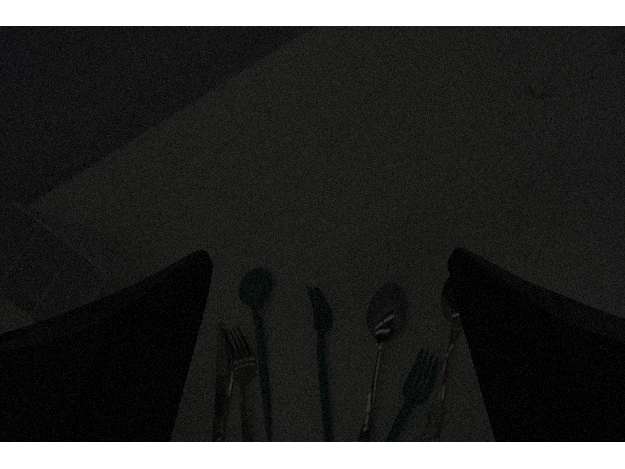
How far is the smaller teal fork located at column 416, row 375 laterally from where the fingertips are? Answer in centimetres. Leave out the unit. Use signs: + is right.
7.3
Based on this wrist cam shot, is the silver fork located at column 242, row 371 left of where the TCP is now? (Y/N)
Y
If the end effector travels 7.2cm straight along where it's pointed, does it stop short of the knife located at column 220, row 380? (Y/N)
N
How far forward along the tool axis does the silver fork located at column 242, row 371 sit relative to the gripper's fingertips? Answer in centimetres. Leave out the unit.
5.2
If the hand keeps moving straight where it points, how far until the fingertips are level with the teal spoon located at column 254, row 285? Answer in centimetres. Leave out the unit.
13.6
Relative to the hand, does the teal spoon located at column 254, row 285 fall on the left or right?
left
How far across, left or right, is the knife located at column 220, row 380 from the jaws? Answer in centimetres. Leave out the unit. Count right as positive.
-12.1
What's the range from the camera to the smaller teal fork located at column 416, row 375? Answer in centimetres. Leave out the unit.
35.4
